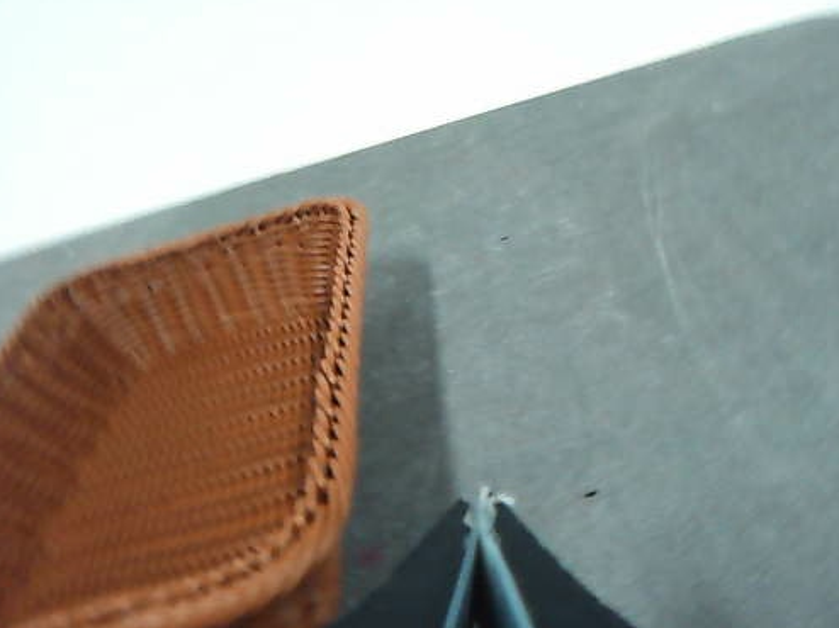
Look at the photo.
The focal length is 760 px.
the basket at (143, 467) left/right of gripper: Left.
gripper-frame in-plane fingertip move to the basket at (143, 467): 161mm to the left, then 102mm down.
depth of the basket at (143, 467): 361mm.
